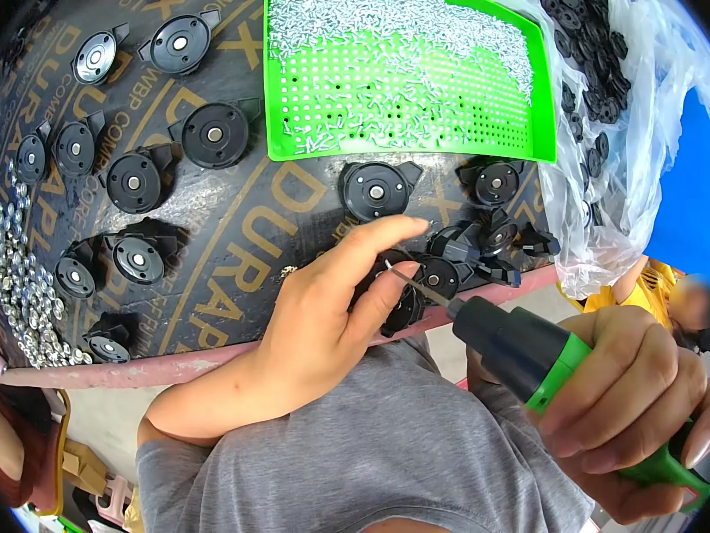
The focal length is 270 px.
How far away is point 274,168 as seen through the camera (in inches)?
6.78

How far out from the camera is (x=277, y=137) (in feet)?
0.502

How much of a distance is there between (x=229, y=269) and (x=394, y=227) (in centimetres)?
12.3

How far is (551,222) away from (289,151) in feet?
0.941

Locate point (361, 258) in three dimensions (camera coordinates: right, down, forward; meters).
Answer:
(0.003, -0.004, 0.137)

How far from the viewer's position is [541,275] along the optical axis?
0.277 meters

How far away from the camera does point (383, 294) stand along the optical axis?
0.153m

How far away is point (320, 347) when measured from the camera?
14.2 cm

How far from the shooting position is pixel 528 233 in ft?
0.812

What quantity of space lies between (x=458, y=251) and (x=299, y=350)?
0.487 ft

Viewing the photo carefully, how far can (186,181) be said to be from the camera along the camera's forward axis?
0.511ft

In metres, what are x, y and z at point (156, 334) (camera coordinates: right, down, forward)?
(-0.169, 0.058, 0.182)

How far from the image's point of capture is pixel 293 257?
198 millimetres

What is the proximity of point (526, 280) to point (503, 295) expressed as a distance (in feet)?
0.149

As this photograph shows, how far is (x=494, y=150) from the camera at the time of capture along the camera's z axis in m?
0.201

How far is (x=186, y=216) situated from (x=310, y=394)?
146mm

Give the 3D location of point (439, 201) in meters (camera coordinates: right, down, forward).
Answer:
(0.071, -0.054, 0.215)
